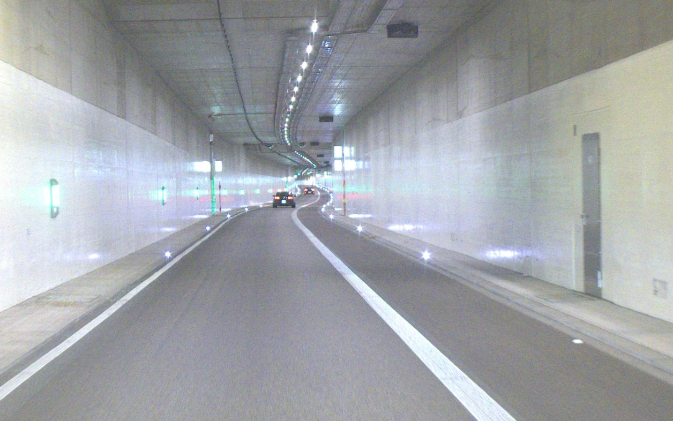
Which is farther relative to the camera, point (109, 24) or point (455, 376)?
point (109, 24)

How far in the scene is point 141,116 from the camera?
36.5 m

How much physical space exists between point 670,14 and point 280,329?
5.52 meters

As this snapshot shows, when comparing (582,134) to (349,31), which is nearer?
(582,134)

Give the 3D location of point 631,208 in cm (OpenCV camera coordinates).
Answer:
(367, -2, 2009)

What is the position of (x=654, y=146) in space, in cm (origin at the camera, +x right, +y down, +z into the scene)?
(367, -73, 1862)

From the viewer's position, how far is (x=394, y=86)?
5649 centimetres

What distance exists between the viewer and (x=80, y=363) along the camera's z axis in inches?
566

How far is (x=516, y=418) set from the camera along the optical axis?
10.9m

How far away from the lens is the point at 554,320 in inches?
740

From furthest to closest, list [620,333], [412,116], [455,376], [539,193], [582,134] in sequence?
[412,116], [539,193], [582,134], [620,333], [455,376]

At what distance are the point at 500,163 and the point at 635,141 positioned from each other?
1223 centimetres

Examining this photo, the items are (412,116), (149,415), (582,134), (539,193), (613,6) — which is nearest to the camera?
(149,415)

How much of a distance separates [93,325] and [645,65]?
281 inches

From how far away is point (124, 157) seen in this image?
3268 centimetres

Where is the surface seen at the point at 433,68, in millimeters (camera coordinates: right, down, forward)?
(2716, -3945, 45032)

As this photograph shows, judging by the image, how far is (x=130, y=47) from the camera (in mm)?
34322

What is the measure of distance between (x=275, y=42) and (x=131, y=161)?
19.5 ft

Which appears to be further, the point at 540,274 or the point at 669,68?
the point at 540,274

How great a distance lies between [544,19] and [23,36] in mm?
9794

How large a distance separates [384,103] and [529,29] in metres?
38.1

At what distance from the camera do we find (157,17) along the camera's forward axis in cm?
3246

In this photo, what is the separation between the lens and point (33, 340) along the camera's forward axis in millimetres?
16061
